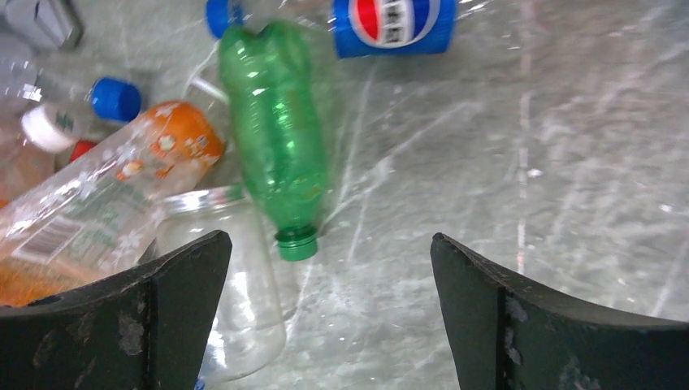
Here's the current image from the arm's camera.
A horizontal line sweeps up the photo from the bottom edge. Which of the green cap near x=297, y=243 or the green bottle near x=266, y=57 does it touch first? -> the green cap
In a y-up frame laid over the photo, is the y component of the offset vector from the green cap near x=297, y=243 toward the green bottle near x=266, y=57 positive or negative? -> positive
